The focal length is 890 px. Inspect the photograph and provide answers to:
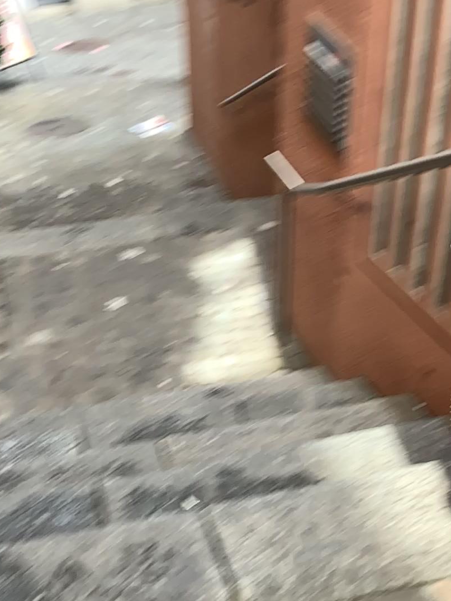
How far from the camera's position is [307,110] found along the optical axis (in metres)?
3.42

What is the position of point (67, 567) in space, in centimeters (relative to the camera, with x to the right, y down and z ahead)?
(-37, 62, 203)

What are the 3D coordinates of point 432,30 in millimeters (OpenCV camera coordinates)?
(584, -757, 2628)

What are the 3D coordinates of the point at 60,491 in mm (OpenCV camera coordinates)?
(-480, 554, 2531)

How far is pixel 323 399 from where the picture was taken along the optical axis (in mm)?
3319

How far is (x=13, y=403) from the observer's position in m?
3.83

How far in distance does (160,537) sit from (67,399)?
1.84 meters

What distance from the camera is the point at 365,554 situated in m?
2.04

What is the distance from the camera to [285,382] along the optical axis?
3.70 meters

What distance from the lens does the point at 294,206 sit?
3615 mm

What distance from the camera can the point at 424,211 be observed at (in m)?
2.86

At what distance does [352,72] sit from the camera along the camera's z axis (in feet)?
10.2

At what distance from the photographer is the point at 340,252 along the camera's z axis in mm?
3532

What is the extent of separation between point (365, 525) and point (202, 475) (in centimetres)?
59
